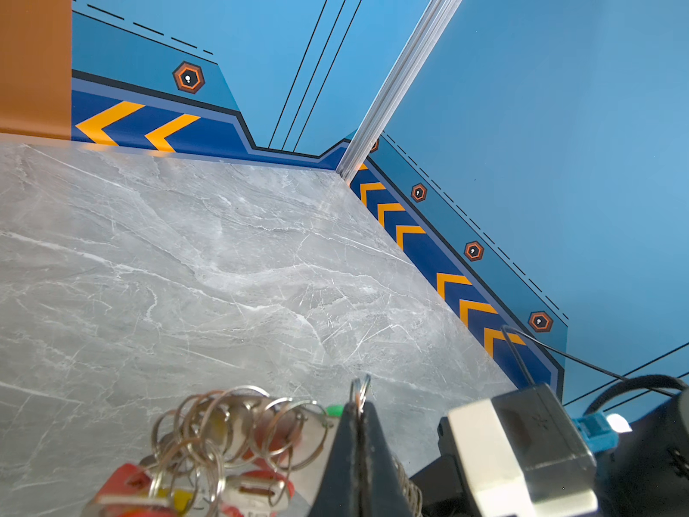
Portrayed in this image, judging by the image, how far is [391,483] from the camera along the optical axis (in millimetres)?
63

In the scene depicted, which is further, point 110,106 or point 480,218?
point 480,218

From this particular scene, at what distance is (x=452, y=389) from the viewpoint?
487 millimetres

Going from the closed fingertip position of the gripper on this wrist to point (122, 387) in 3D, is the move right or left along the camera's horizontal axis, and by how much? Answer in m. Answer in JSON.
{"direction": "left", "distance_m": 0.198}

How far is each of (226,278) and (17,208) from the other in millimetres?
212

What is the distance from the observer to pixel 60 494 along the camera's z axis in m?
0.212

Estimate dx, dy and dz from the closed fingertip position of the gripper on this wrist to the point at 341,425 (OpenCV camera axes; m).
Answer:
(-0.005, -0.006, -0.013)

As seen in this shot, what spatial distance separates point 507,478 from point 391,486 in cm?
7.0

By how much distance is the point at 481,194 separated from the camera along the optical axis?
0.650 m

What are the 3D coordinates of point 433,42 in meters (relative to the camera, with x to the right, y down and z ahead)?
(0.213, -0.477, 0.663)

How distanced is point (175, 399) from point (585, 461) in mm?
307

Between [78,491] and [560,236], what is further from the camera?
[560,236]

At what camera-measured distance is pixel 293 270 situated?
1.540 feet

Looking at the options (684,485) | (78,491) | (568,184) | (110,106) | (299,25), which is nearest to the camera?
(684,485)

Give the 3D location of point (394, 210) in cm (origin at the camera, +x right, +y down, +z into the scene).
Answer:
(14.0, -12.6, 80.0)

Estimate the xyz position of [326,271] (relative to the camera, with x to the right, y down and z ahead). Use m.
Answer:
(-0.031, 0.021, 0.514)

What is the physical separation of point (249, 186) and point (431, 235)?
451 mm

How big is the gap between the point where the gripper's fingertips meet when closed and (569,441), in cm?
8.2

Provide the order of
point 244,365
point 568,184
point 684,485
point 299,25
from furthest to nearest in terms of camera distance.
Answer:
1. point 568,184
2. point 299,25
3. point 244,365
4. point 684,485

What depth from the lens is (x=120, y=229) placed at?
36.4cm

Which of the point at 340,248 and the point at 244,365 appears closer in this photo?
the point at 244,365

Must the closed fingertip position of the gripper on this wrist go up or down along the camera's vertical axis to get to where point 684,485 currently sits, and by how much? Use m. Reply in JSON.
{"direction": "down", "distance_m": 0.045}

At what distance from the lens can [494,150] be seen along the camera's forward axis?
0.619m

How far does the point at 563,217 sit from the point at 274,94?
0.623 m

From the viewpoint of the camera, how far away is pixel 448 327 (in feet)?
1.980

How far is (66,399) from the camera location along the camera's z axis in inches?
9.61

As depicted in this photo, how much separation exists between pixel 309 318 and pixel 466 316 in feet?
1.511
